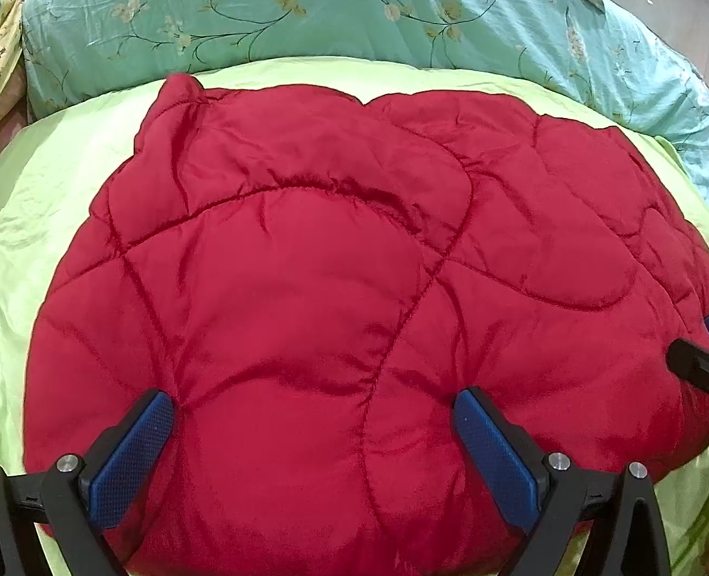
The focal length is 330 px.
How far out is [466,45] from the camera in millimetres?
438

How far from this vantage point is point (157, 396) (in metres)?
0.086

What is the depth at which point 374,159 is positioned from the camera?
14.8 cm

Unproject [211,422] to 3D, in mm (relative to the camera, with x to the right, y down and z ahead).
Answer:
(-43, 41, 89)

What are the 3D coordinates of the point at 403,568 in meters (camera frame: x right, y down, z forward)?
(0.018, 0.083, 0.073)

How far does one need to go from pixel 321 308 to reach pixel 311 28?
50.4cm

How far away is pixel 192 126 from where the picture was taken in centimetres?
16.3

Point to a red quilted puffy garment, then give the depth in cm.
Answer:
[340, 287], 10.7 cm

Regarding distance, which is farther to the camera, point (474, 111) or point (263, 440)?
point (474, 111)

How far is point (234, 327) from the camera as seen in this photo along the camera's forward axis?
98 mm

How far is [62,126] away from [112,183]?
0.468 m

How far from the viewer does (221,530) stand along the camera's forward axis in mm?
72

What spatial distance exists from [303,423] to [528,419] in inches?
2.97

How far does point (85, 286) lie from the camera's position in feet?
0.325

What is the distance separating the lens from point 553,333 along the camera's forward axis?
0.105 m

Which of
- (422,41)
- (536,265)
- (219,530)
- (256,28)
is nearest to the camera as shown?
(219,530)

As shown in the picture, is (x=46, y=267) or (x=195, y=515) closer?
(x=195, y=515)

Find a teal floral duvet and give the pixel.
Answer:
(329, 6)

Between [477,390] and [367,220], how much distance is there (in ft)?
0.239
